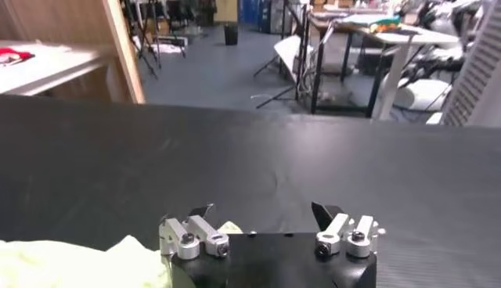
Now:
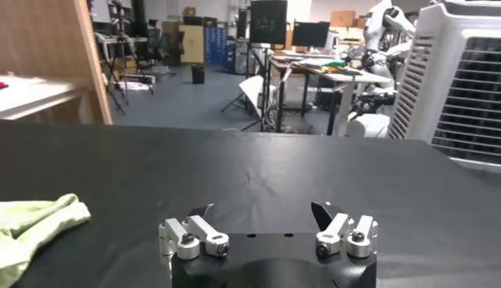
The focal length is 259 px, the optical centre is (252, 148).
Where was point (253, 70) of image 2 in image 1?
[289, 29]
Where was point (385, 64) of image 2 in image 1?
[449, 18]
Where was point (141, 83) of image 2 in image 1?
[173, 45]
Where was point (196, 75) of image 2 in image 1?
[228, 36]
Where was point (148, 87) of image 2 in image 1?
[180, 49]
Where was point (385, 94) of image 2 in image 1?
[450, 58]
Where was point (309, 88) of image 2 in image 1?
[351, 49]
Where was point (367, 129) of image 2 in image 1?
[418, 99]
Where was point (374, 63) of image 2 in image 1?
[435, 17]
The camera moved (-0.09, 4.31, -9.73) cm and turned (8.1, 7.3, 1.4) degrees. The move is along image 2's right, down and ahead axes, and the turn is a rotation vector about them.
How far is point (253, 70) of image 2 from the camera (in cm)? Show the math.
Match in image 1: (289, 29)
Lens distortion: small
Without the rotation = (289, 29) rotated by (-8.1, -7.3, -1.4) degrees = (252, 71)
Shift in x = 252 − 253 = -1 px, too small to triangulate
Depth ≈ 620.8 cm
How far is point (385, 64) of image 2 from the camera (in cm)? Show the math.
Match in image 1: (449, 18)
Lens distortion: small
Without the rotation = (449, 18) rotated by (-8.1, -7.3, -1.4) degrees = (390, 65)
Shift in x = 390 − 385 = 5 px, too small to triangulate
Depth ≈ 237.9 cm
